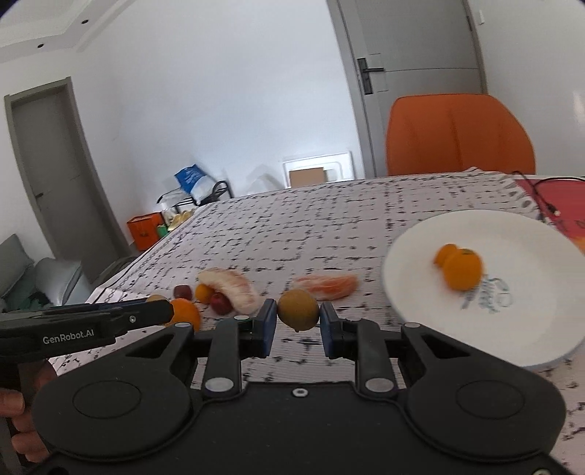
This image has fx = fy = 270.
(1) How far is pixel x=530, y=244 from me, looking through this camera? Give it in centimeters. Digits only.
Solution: 20.7
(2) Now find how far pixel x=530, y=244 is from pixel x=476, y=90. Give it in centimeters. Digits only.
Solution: 160.0
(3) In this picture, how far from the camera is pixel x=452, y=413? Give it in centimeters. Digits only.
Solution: 4.2
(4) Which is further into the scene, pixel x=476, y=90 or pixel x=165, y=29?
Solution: pixel x=165, y=29
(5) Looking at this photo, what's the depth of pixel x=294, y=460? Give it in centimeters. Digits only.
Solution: 3.6
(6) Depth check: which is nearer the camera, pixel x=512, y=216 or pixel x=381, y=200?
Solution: pixel x=512, y=216
